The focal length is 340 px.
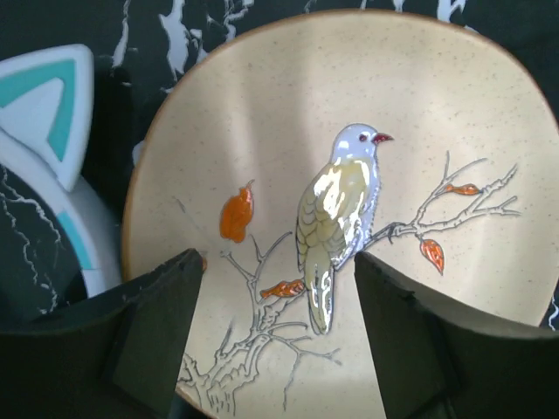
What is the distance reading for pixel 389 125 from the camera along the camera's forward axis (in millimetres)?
150

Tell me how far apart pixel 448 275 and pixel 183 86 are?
0.499 ft

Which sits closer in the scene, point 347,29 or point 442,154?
point 347,29

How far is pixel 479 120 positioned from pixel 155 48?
0.468 feet

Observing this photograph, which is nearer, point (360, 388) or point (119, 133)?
point (119, 133)

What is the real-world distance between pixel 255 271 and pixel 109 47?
0.115 metres

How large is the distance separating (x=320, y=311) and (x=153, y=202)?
0.096m

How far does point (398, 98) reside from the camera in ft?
0.471

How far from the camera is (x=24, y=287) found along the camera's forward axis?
0.524ft

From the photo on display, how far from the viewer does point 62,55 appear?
0.384 feet

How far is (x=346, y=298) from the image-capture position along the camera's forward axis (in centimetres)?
17.1

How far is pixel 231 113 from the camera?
5.29 inches

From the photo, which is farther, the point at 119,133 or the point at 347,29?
the point at 119,133

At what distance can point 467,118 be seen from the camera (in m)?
0.147

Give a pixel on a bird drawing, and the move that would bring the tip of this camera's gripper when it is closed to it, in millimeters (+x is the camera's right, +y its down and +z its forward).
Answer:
(349, 200), offset (34, -25, 9)

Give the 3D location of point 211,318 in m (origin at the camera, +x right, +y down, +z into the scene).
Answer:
(-0.032, 0.049, 0.158)

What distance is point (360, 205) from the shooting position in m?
0.160

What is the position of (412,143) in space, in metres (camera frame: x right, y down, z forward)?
(0.060, -0.031, 0.154)
